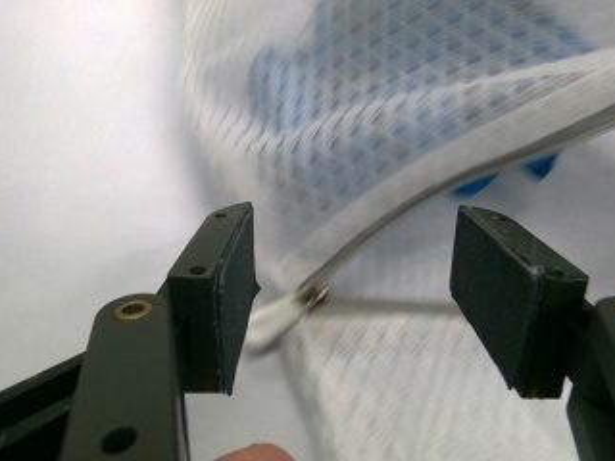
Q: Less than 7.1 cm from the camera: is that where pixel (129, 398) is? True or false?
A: true
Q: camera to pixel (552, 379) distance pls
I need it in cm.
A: 7.7 cm
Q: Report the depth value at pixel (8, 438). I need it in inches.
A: 2.2 in
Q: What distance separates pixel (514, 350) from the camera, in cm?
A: 7.9 cm
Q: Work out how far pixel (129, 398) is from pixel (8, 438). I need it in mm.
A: 20 mm
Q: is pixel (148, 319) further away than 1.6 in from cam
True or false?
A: true
